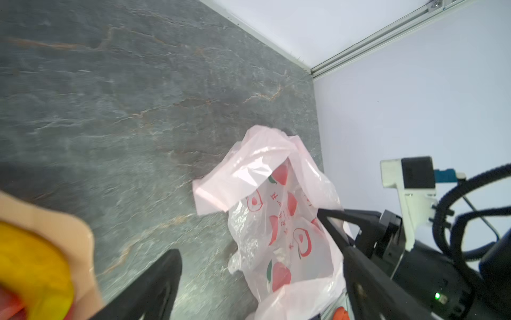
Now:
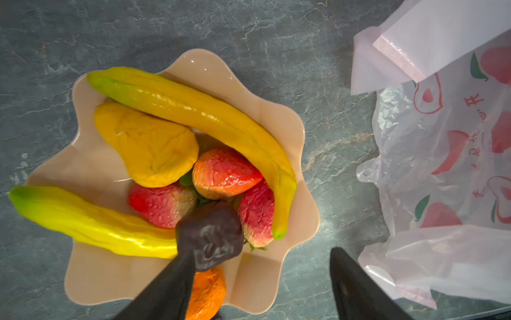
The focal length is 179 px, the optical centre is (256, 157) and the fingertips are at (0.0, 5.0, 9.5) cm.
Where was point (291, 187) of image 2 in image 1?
[58, 307]
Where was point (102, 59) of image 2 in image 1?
out of view
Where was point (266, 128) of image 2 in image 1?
[42, 236]
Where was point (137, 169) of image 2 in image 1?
out of view
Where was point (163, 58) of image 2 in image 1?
out of view
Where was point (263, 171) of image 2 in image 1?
[23, 296]
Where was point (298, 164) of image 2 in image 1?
[87, 271]
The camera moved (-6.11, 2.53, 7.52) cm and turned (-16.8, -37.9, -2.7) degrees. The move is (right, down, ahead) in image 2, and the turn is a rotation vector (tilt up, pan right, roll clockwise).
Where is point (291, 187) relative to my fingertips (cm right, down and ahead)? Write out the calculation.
Match in image 1: (58, 307)
Lens distortion: small
With the camera's turn undone = (58, 307) rotated by (16.8, 37.9, 2.7) degrees = (232, 200)
Disparity in x = 232 - 291 = -59 px
Pixels from centre = 232 - 256 = -24 px
Depth = (focal length * move right - pixels from centre * move ahead) / disparity = (179 * (-6.11) - (-24) * 7.52) / (-59) = (-1093.69 - (-180.48)) / (-59) = -913.21 / (-59) = 15.5 cm
Right of the camera ~ 3.0 cm
Down from the camera ~ 2.4 cm
From the fingertips = (right, down, depth) - fingertips = (3.0, 2.4, 15.5) - (0.0, 5.0, 9.5) = (3.0, -2.6, 6.0) cm
Would closing now pinch that exact spot? no
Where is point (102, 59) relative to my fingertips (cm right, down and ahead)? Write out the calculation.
Match in image 1: out of view, so can't triangulate
Estimated depth ~ 20.1 cm
Right of the camera ~ -17.3 cm
Down from the camera ~ -10.4 cm
From the fingertips = (right, down, depth) - fingertips = (-17.3, -10.4, 20.1) - (0.0, 5.0, 9.5) = (-17.3, -15.4, 10.6) cm
Would closing now pinch that exact spot? no
